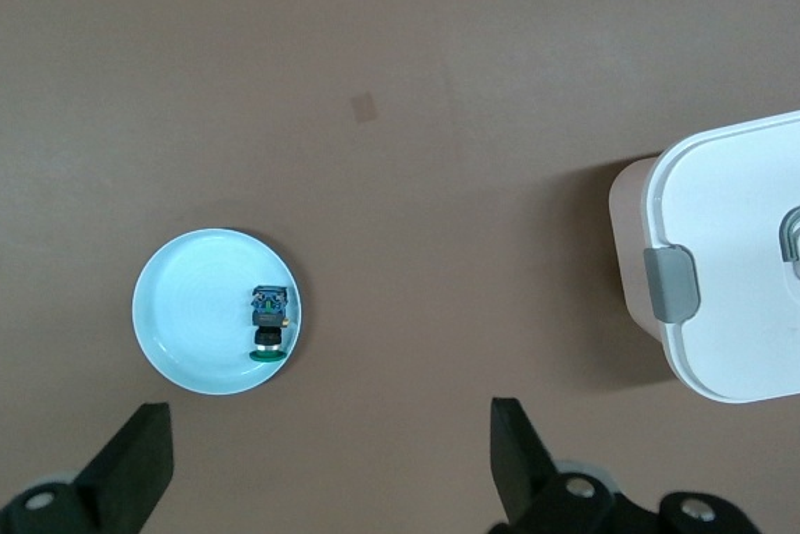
Of the light blue plate and the white lidded box, the camera is closer to the white lidded box.
